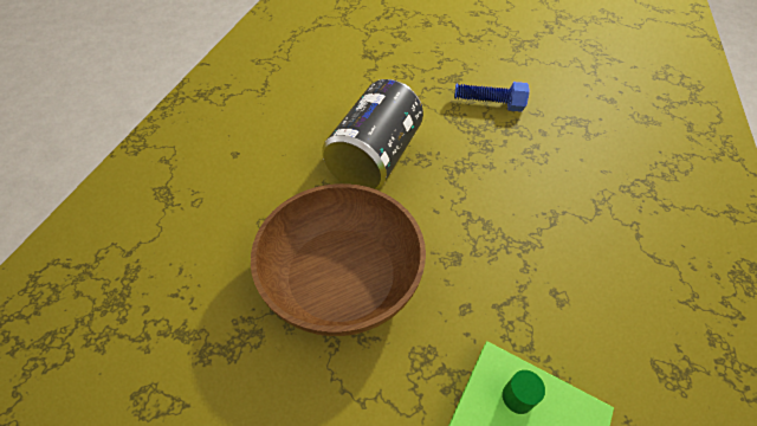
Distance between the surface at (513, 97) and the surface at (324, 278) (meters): 0.330
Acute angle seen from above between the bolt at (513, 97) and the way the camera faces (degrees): 84
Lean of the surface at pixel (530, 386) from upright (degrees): 90
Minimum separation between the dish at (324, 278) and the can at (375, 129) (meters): 0.023
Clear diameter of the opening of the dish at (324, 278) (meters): 0.141
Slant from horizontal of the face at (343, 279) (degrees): 0
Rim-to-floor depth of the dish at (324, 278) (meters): 0.041
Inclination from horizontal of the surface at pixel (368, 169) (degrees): 90
